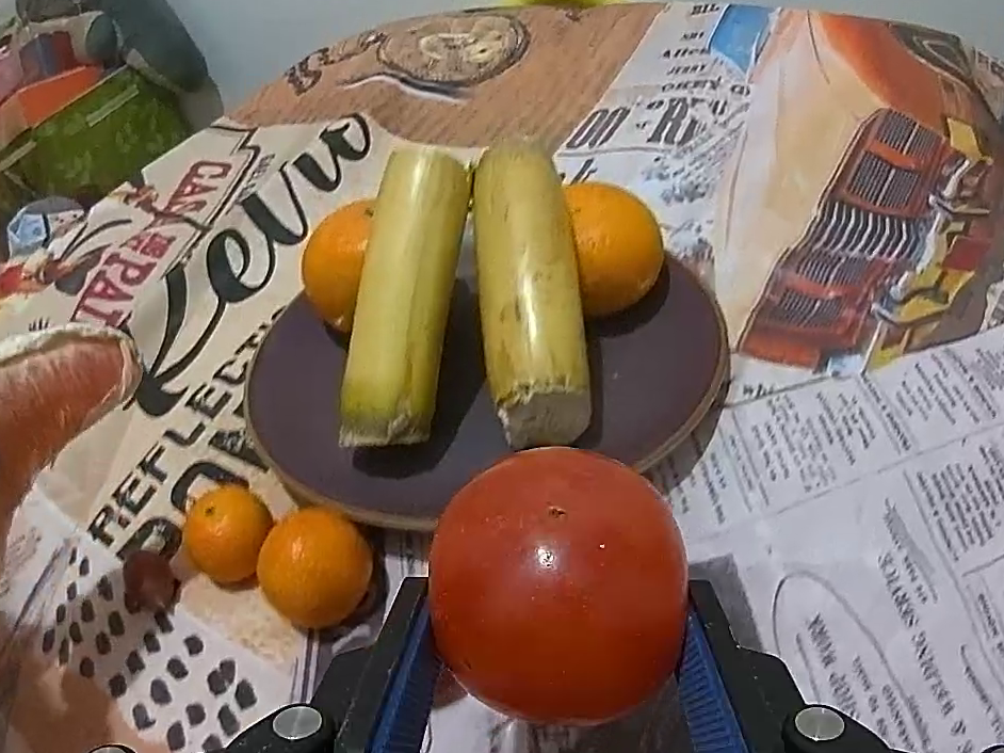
distance from the tomato at pixel (555, 558) to the smooth orange at pixel (229, 524)?
1: 25.8 centimeters
2: 15.2 centimeters
3: 9.0 centimeters
4: 43.7 centimeters
2
Of the tomato at pixel (555, 558) and the plate at pixel (662, 355), which one is farther from the camera?
1: the plate
2: the tomato
1
How far does the smooth orange at pixel (229, 524) lie from the point of view of this shot?
1: 9.9 centimeters
2: 20.3 centimeters
2
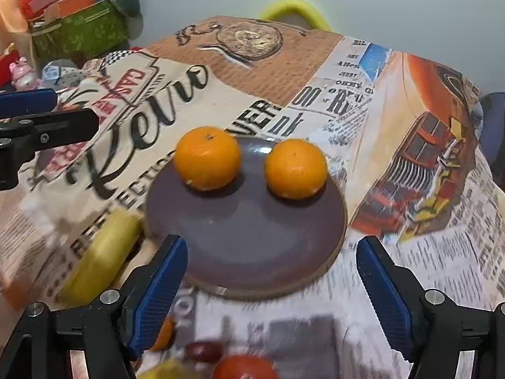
distance from the plate at pixel (254, 245) to the orange at pixel (295, 169)?
1: 8.0 centimeters
2: 3.6 centimeters
1
How far does the plate at pixel (254, 245) lie from the point of view of this shot?
1: 24.8 centimeters
2: 6.0 centimeters
3: 12.2 centimeters
1
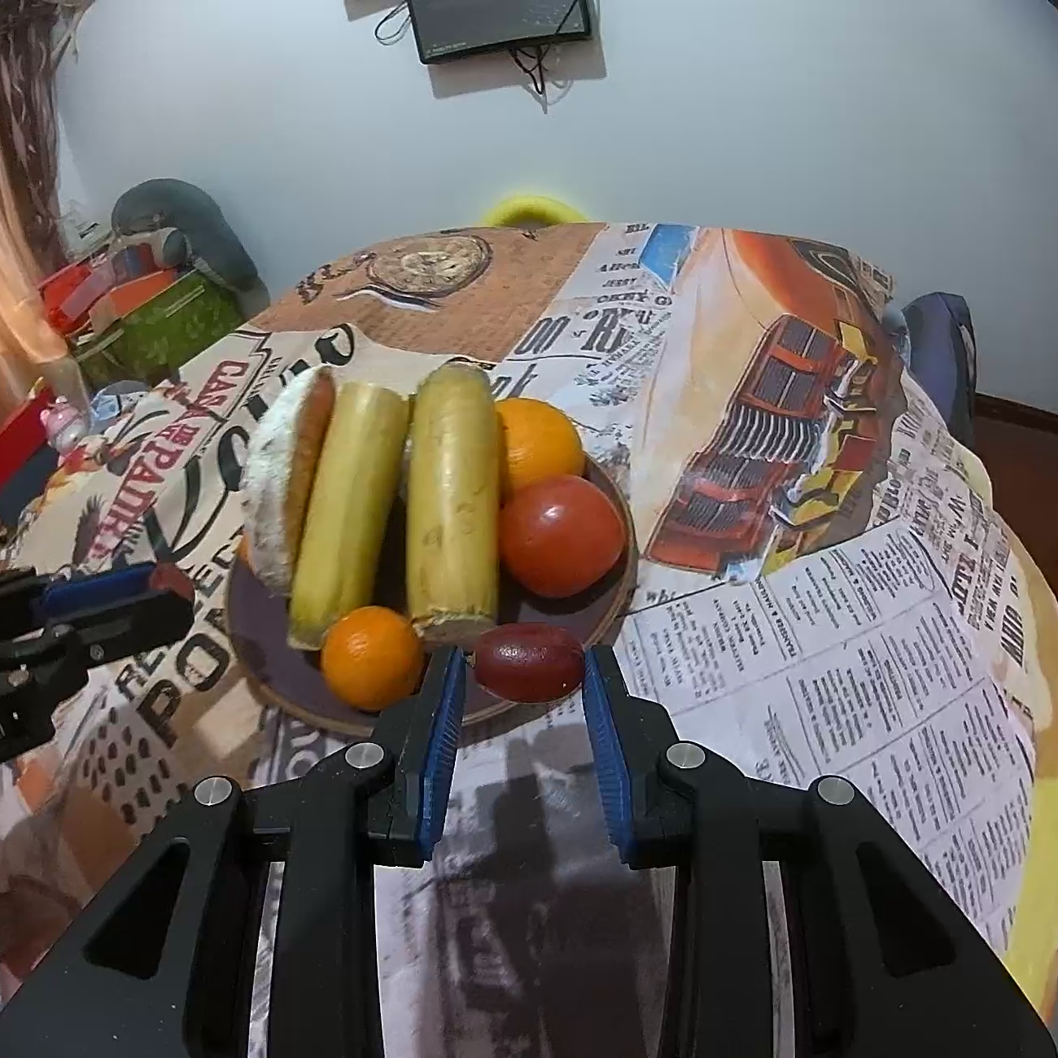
distance from the plate at pixel (286, 677) to the orange at pixel (372, 655)?
1: 1.7 centimeters
2: 3.0 centimeters
3: 5.4 centimeters
4: 9.5 centimeters
3
How far does the plate at pixel (286, 677) lie from the point of view of this shot?
1: 18.3 centimeters
2: 8.4 centimeters
1
